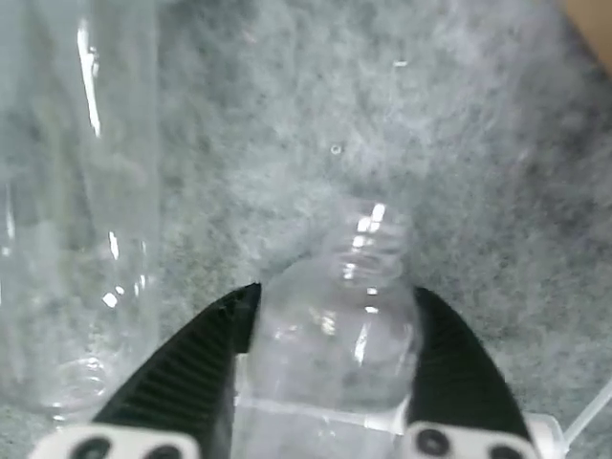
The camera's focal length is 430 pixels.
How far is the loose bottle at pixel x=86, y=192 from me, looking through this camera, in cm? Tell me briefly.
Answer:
The loose bottle at pixel x=86, y=192 appears at a camera distance of 13.0 cm.
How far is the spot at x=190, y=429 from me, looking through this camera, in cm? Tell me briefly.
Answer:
The spot at x=190, y=429 appears at a camera distance of 8.2 cm.
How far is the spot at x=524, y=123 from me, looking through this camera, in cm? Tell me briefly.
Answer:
The spot at x=524, y=123 appears at a camera distance of 11.7 cm.
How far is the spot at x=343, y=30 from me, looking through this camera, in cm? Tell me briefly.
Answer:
The spot at x=343, y=30 appears at a camera distance of 10.9 cm.
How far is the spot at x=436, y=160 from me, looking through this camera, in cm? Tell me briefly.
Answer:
The spot at x=436, y=160 appears at a camera distance of 12.2 cm.
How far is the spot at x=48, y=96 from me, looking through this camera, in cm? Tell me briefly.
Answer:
The spot at x=48, y=96 appears at a camera distance of 11.8 cm.
